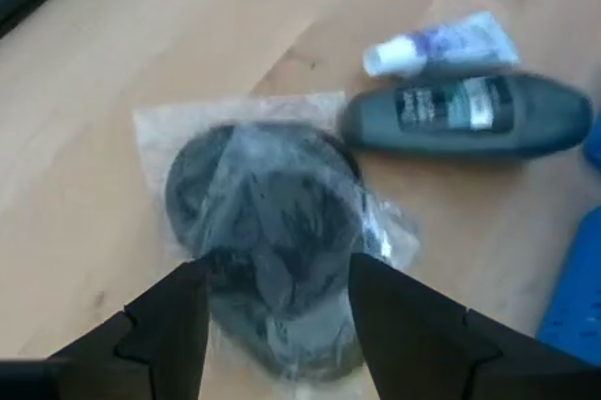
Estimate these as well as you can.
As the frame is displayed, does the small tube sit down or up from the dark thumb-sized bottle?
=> up
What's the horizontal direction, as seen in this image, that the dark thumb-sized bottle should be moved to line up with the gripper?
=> left
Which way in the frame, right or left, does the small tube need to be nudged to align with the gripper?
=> left
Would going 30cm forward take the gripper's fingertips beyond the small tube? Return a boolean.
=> true
